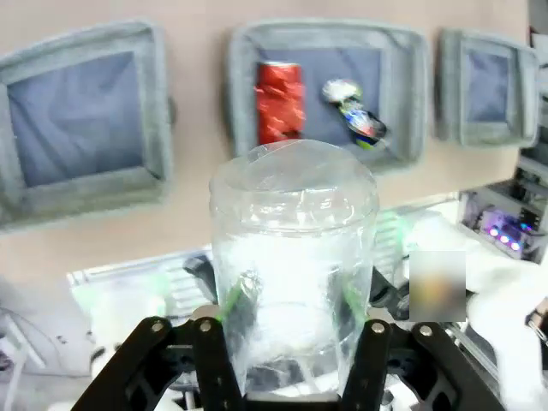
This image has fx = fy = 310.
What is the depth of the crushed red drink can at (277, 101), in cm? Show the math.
True size ≈ 6.0 cm
Edge pixels: (257, 103), (302, 100)
Size in pixels = sqrt((302 - 257)^2 + (103 - 100)^2) = 45 px
Depth = focal length * true size / size in pixels = 310 * 6.0 / 45 = 41.3 cm
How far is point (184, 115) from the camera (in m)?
0.400
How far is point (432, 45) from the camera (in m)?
0.452
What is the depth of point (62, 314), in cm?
138.9
